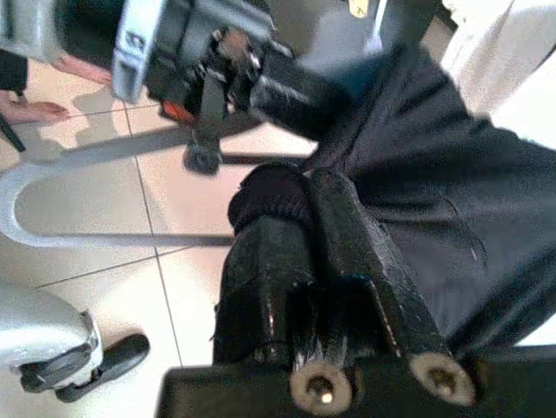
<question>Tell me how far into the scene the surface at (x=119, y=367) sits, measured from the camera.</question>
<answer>The depth is 693 mm.</answer>
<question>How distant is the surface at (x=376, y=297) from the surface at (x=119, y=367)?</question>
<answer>I'd say 781 mm.</answer>
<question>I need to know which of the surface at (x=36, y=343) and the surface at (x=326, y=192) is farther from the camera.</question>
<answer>That would be the surface at (x=36, y=343).</answer>
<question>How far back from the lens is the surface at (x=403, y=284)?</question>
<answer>62 mm from the camera.</answer>
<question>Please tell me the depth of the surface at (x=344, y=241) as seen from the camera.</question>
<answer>About 64 mm from the camera.</answer>
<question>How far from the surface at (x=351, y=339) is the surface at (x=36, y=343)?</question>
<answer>Just about 429 mm.</answer>
